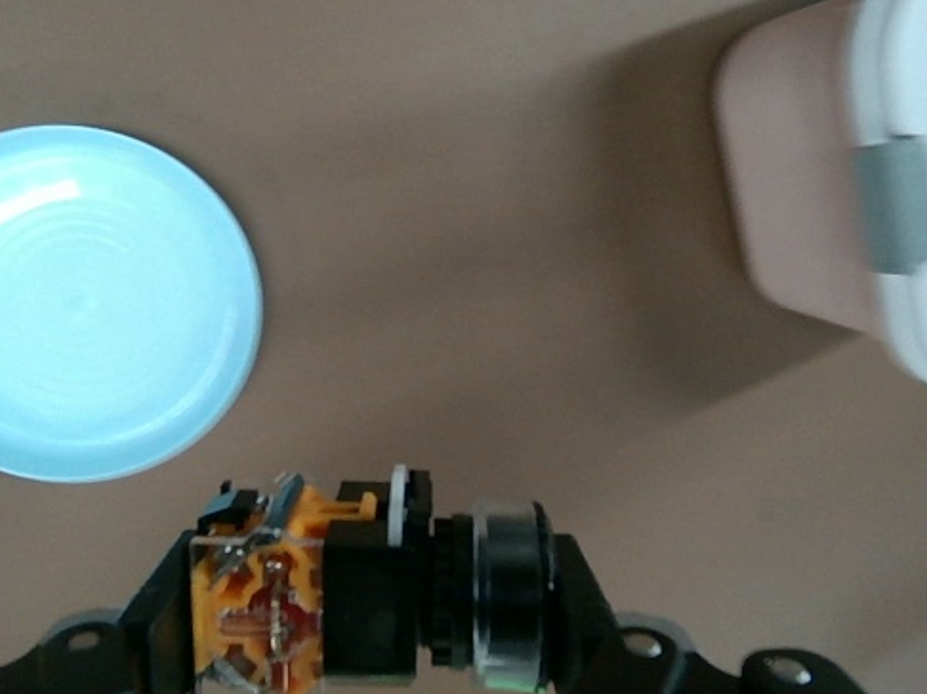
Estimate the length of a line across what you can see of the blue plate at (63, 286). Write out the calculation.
Physical size ≈ 18.6 cm
Edges: (62, 126), (62, 481)
Size in the image = 481 - 126 = 355 px
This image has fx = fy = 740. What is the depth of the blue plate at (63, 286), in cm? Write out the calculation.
Depth = focal length × physical size / size in the image = 740 × 18.6 / 355 = 38.8 cm
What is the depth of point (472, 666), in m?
0.131
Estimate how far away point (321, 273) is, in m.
0.432
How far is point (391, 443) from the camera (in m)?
0.464
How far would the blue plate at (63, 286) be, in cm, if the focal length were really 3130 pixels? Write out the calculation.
Depth = focal length × physical size / size in the image = 3130 × 18.6 / 355 = 164.0 cm
